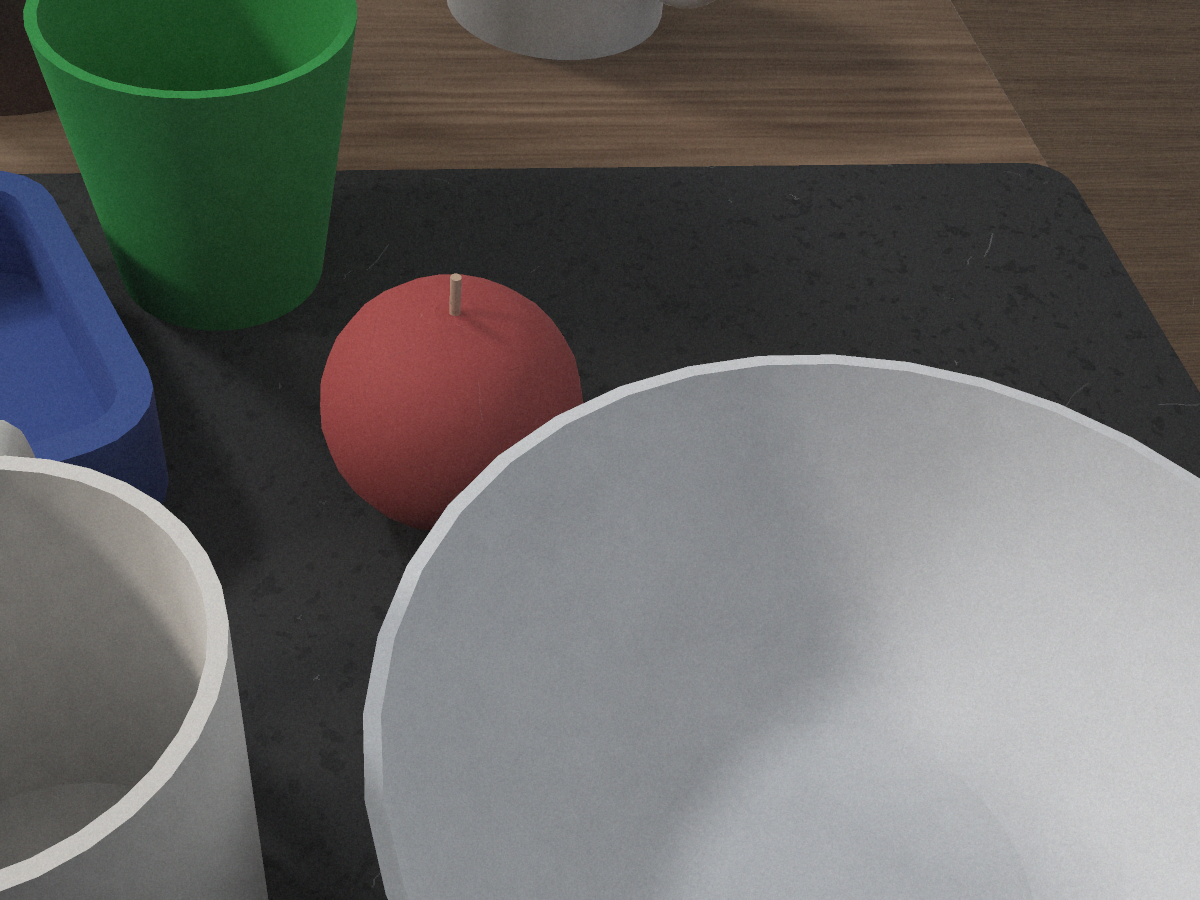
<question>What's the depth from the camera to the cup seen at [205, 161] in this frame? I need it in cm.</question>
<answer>~35.4 cm.</answer>
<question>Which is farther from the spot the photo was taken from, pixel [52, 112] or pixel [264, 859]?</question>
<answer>Pixel [52, 112].</answer>
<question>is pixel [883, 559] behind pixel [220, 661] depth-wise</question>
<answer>Yes.</answer>
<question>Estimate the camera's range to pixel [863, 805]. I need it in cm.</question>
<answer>~31.5 cm.</answer>
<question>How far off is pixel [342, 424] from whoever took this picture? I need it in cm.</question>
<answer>~33.2 cm.</answer>
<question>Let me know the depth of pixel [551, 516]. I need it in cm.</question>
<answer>~30.8 cm.</answer>
